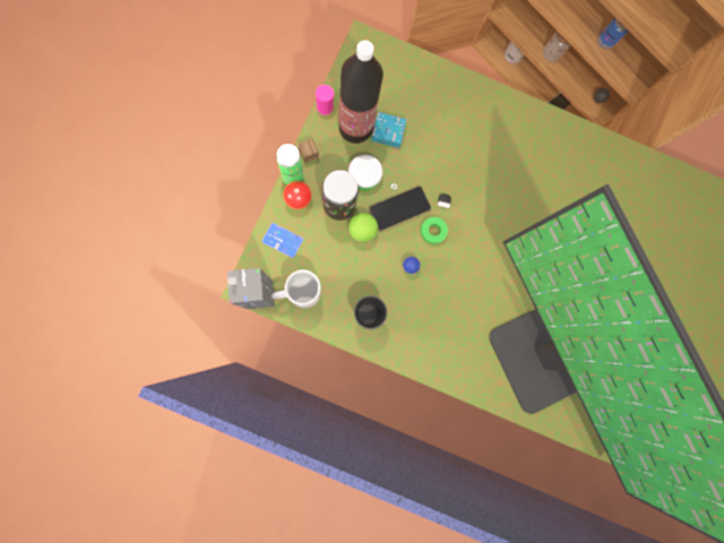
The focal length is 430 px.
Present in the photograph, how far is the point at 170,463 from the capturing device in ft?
5.078

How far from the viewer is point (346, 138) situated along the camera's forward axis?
1.093m

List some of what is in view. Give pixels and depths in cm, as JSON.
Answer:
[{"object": "can", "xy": [290, 163], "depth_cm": 94.6}, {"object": "bottle", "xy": [359, 94], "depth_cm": 88.3}, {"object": "mug", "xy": [301, 289], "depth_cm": 103.7}]

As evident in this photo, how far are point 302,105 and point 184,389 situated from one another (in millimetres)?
1291

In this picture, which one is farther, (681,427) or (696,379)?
(681,427)

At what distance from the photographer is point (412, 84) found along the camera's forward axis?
114.3 centimetres

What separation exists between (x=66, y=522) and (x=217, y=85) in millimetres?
1717

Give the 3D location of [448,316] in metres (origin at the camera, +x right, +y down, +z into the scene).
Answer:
(0.212, 0.110, 1.057)

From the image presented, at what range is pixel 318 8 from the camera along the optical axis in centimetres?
186.3

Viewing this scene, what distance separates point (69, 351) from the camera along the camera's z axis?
1.580 m

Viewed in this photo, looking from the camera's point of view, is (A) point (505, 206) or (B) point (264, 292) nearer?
(B) point (264, 292)

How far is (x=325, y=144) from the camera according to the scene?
1.100 meters

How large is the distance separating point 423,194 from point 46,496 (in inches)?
64.77

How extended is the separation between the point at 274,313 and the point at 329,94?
1.805 ft

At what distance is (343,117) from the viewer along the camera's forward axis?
3.302 feet

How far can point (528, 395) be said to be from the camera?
1.032m

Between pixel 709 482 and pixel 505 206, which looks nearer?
pixel 709 482

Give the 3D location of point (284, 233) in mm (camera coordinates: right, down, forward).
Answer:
(-190, -93, 1057)
